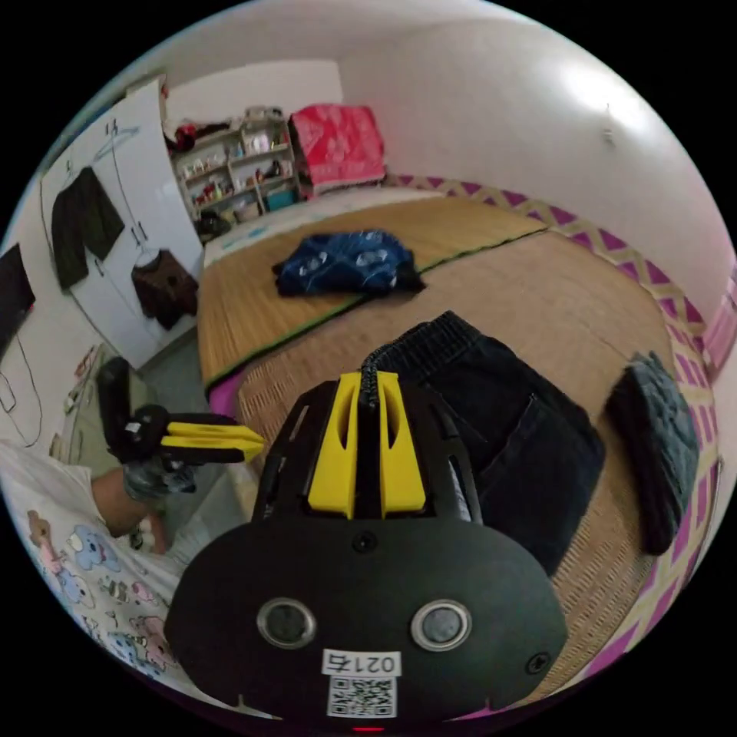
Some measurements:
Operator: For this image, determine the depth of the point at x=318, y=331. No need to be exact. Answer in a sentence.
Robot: The camera sees the point at x=318, y=331 at a depth of 0.45 metres.
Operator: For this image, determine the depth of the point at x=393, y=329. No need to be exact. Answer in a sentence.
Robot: The camera sees the point at x=393, y=329 at a depth of 0.43 metres.
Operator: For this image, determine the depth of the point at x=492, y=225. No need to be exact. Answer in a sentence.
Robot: The camera sees the point at x=492, y=225 at a depth of 0.91 metres.
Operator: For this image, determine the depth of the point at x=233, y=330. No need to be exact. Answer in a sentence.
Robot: The camera sees the point at x=233, y=330 at a depth of 0.48 metres.
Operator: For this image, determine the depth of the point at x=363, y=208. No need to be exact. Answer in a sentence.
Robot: The camera sees the point at x=363, y=208 at a depth of 1.24 metres.
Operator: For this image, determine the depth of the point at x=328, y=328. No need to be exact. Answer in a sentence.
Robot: The camera sees the point at x=328, y=328 at a depth of 0.45 metres.
